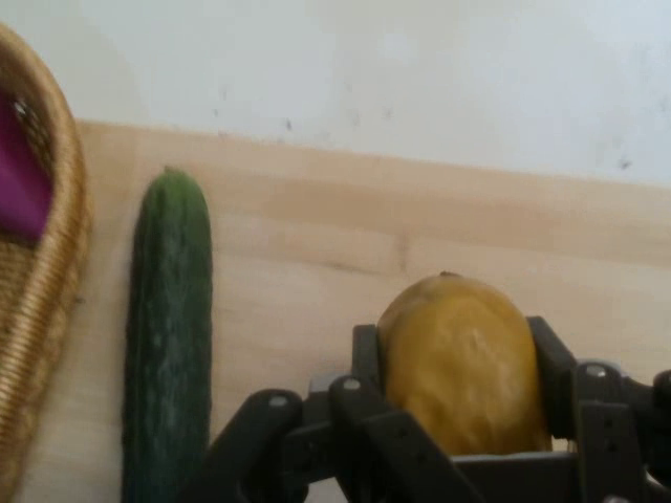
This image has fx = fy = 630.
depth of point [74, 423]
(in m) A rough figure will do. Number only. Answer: 0.30
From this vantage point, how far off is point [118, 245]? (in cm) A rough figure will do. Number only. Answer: 33
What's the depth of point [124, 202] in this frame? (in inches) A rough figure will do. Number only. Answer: 13
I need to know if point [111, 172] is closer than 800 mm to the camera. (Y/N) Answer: Y
